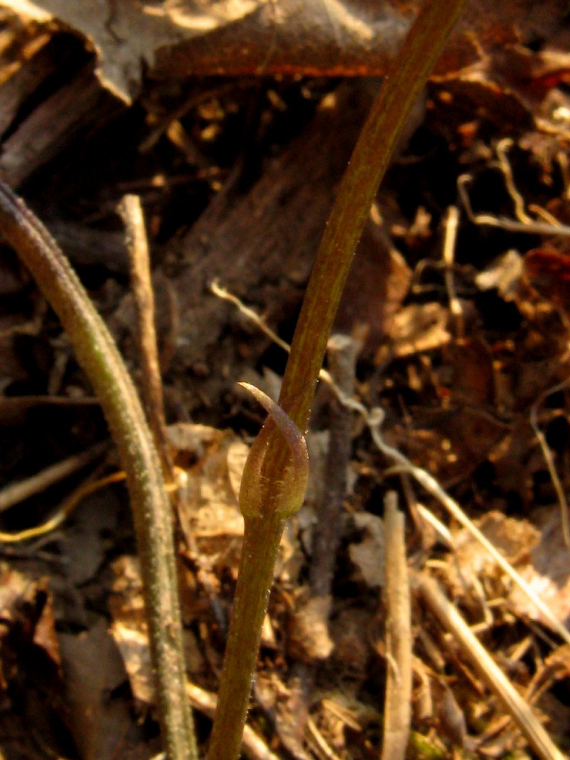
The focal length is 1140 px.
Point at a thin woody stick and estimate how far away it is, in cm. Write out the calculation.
Location: (147, 325)
Edges: (131, 195), (167, 480)
Apparent size = √((167 - 131)² + (480 - 195)²) = 287 px
True size ≈ 3.3 cm
Depth = focal length · true size / apparent size = 1140 · 3.3 / 287 = 13.1 cm
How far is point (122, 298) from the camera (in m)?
0.144
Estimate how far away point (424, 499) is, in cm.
14.2
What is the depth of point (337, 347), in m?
0.141
